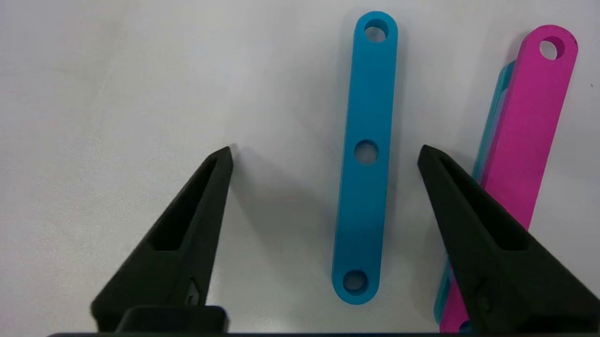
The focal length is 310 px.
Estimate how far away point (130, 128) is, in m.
0.130
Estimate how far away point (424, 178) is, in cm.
11.9
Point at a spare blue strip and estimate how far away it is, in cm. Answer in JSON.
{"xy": [363, 159], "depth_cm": 12.4}
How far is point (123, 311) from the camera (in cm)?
6.3
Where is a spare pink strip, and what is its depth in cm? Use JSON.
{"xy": [525, 140], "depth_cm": 11.5}
